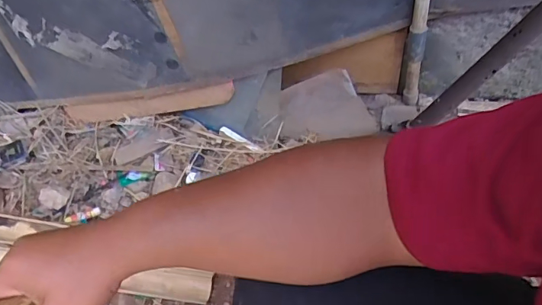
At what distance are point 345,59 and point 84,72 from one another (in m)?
0.591

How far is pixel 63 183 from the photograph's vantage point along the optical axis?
3.427 feet

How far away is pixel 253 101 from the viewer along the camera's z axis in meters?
1.044

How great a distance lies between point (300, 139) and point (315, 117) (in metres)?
0.061

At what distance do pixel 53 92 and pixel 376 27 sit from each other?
2.578ft

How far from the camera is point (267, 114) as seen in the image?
1.028 meters

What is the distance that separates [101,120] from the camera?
1142 millimetres

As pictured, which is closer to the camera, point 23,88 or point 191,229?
point 191,229

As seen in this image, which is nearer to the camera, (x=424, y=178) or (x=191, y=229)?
(x=424, y=178)

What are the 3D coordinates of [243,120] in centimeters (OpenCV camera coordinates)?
(-6.3, -7.4, 107.8)

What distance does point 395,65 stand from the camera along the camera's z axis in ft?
3.639

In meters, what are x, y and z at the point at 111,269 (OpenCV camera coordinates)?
(-0.126, 0.093, 0.366)

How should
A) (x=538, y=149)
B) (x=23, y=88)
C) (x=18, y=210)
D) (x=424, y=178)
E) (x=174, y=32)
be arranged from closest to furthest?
(x=538, y=149) < (x=424, y=178) < (x=174, y=32) < (x=18, y=210) < (x=23, y=88)

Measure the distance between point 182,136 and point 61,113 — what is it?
1.089 ft

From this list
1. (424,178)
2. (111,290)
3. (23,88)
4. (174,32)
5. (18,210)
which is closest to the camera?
(424,178)

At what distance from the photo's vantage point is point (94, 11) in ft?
3.048

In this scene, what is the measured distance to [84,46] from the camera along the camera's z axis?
38.89 inches

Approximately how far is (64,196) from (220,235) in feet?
2.538

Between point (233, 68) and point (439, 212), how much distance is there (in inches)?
28.74

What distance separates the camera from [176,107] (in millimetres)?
1080

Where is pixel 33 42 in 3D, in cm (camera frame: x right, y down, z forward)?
(-53.3, -24.8, 104.0)

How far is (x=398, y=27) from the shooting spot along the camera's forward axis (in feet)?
3.354

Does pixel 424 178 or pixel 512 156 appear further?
pixel 424 178
